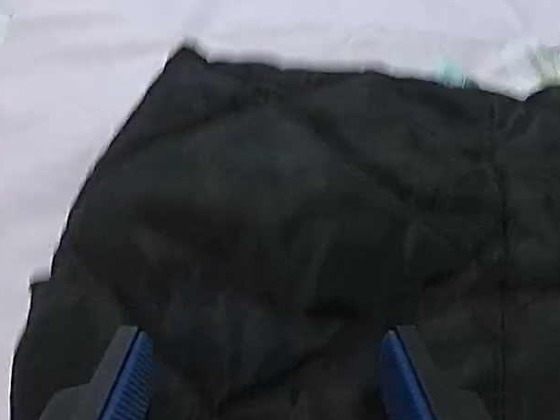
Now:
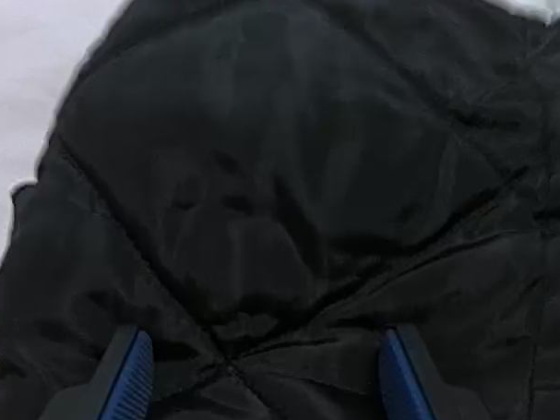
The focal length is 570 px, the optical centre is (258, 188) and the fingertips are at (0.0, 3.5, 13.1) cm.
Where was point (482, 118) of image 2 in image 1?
[445, 204]
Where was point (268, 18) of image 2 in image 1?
[249, 129]
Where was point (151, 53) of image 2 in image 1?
[147, 161]
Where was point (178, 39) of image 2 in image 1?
[170, 149]
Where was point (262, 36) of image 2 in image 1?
[244, 144]
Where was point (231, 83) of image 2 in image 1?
[218, 185]
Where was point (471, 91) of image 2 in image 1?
[435, 181]
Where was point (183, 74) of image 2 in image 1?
[176, 178]
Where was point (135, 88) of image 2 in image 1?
[134, 191]
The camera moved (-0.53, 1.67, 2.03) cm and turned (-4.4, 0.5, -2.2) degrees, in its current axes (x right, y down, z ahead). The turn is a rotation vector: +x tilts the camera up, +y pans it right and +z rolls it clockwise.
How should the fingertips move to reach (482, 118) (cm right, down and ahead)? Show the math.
In image 1: (445, 204)
Lens distortion: too large to triangulate
Depth by eye ≈ 13.9 cm
Right of the camera ≈ 5.8 cm
Down from the camera ≈ -1.8 cm
Offset = (right, down, depth) - fingertips = (5.8, -1.8, 13.9) - (0.0, 3.5, 13.1) = (5.8, -5.3, 0.8) cm
Is that point where the fingertips would close? no
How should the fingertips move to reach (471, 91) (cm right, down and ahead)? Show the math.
In image 1: (435, 181)
Lens distortion: too large to triangulate
Depth by eye ≈ 14.3 cm
Right of the camera ≈ 5.7 cm
Down from the camera ≈ -2.6 cm
Offset = (right, down, depth) - fingertips = (5.7, -2.6, 14.3) - (0.0, 3.5, 13.1) = (5.7, -6.1, 1.2) cm
Is that point where the fingertips would close? no
